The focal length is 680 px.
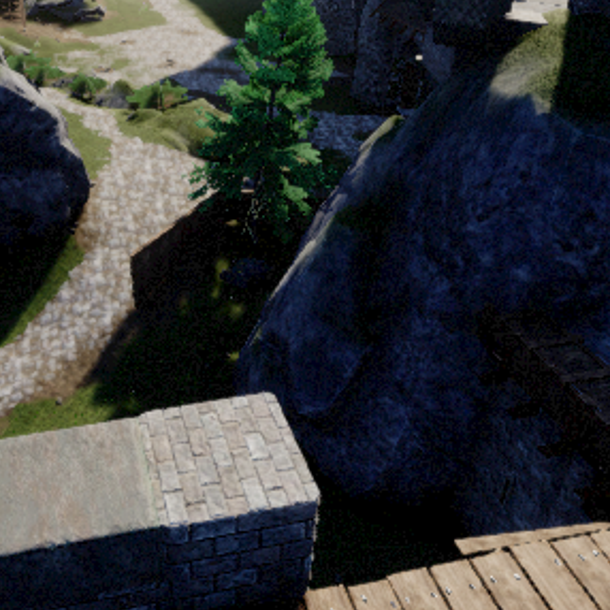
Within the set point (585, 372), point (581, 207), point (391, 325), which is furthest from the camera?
point (391, 325)

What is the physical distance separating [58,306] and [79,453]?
19564 mm

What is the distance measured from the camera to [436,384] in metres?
16.4

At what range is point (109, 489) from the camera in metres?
4.13

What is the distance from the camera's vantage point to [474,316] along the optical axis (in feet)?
51.5

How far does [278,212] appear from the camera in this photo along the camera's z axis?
2313 cm

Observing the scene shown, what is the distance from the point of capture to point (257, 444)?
15.1 feet

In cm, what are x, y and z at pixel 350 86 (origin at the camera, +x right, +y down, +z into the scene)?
(259, -1423, 4535)

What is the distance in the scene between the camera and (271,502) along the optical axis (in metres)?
4.23

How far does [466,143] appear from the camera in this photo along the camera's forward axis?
16322mm

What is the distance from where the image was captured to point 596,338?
47.7 ft

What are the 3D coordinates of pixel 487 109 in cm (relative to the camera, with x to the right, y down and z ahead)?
(384, -434, 1604)

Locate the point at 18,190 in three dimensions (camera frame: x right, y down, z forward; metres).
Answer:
(-9.68, -3.86, 21.50)

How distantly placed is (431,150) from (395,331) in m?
4.52

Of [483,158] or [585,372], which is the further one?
[483,158]

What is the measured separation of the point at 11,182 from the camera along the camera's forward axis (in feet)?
69.2

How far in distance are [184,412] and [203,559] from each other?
1.01m

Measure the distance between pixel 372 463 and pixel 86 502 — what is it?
1411 cm

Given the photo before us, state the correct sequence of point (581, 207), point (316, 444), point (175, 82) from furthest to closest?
point (175, 82) → point (316, 444) → point (581, 207)

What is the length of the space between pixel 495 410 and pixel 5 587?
13120 mm

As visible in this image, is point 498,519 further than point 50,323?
No

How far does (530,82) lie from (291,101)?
1025 centimetres
